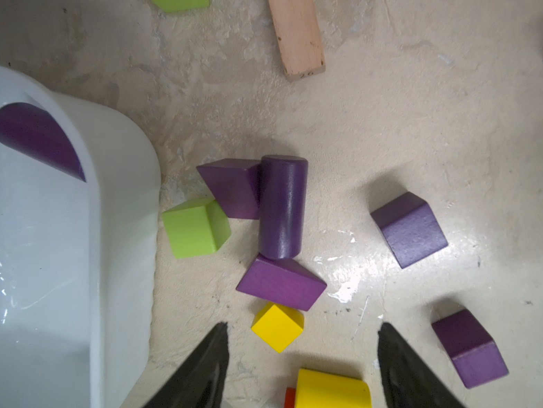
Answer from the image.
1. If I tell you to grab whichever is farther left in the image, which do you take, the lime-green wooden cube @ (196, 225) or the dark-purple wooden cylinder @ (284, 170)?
the lime-green wooden cube
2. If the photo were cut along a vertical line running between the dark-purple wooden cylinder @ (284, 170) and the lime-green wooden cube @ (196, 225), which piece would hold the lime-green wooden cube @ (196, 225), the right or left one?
left
